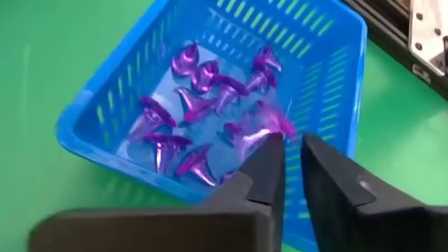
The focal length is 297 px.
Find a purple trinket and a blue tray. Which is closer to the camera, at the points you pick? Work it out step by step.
Purple trinket: at (265, 122), depth ≈ 18.1 cm
Blue tray: at (108, 107), depth ≈ 11.0 cm
Comparison: 11.0 < 18.1
Closer to the camera: blue tray
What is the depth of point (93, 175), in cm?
12.6
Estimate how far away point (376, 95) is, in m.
0.261
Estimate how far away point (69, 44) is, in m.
0.145
